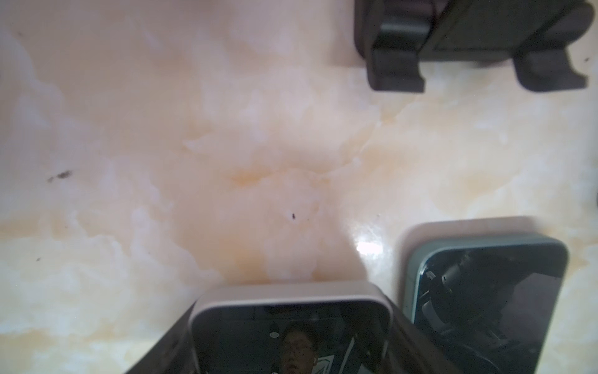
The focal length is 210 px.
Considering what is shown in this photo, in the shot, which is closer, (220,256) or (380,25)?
(380,25)

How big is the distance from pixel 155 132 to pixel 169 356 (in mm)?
72

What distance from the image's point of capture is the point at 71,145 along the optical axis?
0.081 metres

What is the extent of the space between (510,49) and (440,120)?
0.089ft

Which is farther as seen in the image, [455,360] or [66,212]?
[455,360]

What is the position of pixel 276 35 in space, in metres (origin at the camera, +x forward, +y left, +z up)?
(0.078, 0.005, 0.053)

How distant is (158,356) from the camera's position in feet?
0.202

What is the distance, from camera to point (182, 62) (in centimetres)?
7.8

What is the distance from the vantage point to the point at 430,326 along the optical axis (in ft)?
0.326

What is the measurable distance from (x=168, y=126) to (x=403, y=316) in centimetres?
11.2

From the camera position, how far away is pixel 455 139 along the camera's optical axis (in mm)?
90

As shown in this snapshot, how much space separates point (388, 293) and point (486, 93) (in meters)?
0.094

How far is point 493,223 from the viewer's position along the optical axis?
10.1 cm

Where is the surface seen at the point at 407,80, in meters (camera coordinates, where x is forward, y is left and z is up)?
(0.063, -0.035, 0.030)

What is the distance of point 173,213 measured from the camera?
88mm

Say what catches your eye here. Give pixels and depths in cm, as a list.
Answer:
- black phone stand [469,42]: 6.3 cm

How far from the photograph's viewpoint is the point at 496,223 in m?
0.101
